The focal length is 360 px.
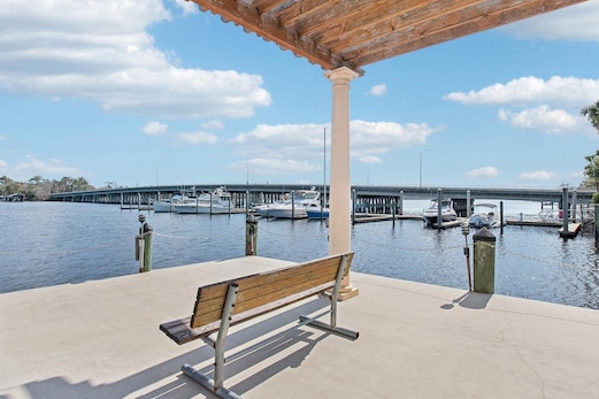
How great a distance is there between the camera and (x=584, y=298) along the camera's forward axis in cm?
1328

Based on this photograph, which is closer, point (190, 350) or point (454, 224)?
point (190, 350)

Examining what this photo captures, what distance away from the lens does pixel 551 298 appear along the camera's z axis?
13.2m

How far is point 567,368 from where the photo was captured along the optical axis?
3042 mm

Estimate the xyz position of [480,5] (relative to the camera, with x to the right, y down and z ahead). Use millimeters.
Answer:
(1885, -2024, 3725)

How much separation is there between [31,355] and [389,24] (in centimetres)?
500

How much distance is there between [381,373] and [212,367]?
56.6 inches

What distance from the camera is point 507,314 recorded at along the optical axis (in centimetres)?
438

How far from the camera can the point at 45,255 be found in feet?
68.9

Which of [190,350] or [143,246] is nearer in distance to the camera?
[190,350]

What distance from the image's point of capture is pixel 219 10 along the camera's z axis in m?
3.60

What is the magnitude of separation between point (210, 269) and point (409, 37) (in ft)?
17.1

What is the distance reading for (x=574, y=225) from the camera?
36.9m

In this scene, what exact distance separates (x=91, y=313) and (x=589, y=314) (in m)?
6.14

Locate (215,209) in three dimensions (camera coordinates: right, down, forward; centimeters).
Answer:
(-1507, 190, 6519)

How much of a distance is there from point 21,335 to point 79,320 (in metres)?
0.55

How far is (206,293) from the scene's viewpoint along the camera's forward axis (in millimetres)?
2469

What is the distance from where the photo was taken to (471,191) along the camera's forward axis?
6130cm

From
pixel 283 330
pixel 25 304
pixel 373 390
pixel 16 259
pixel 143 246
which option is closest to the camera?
pixel 373 390

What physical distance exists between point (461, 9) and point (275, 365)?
4034 mm

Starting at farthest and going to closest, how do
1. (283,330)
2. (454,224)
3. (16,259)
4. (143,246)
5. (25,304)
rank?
(454,224)
(16,259)
(143,246)
(25,304)
(283,330)

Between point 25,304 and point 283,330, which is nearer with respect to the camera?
point 283,330

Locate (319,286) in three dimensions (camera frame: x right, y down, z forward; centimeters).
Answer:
(20, 90, 368)
